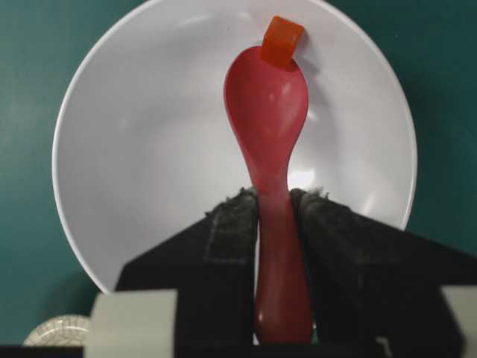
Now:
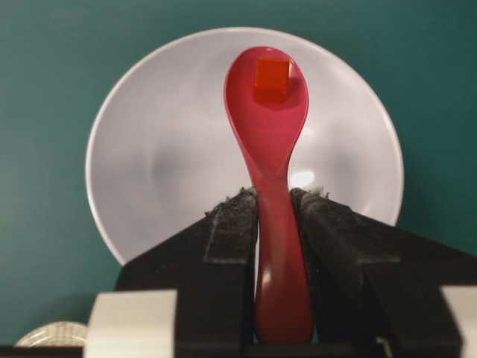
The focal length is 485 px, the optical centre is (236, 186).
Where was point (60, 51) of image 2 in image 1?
out of view
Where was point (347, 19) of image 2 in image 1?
out of view
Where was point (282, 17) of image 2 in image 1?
out of view
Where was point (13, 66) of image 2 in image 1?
out of view
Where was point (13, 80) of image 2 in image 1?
out of view
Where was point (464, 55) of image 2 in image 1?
out of view
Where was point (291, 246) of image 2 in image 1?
moved
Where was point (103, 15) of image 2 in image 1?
out of view
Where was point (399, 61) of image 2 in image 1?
out of view
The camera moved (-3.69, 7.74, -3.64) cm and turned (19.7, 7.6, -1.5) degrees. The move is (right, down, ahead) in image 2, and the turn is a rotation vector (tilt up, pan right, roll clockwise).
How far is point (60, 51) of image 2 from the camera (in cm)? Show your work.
Match in image 1: out of view, so can't triangulate
Depth ≈ 33.0 cm
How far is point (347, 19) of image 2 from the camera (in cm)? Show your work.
Match in image 1: out of view, so can't triangulate
Depth ≈ 36.1 cm
